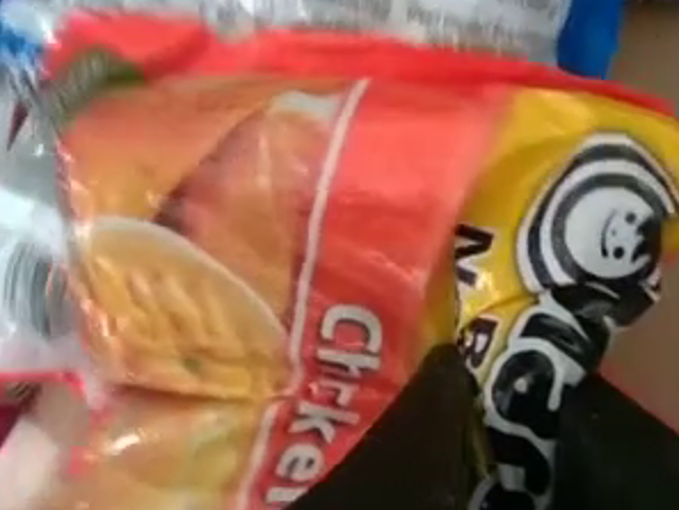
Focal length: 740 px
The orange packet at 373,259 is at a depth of 98 millimeters.
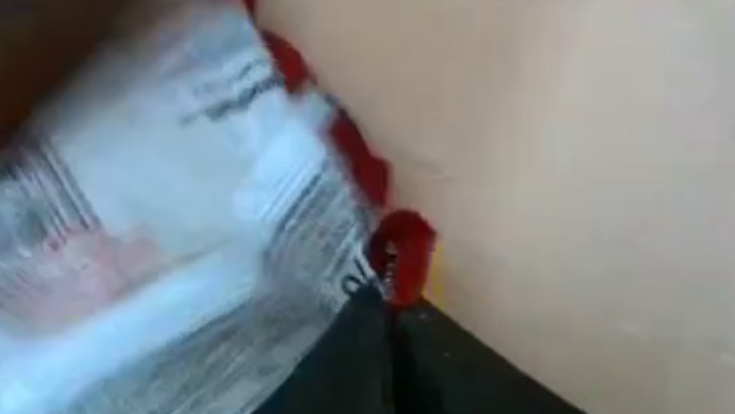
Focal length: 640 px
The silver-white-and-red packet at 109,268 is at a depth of 141 millimeters.
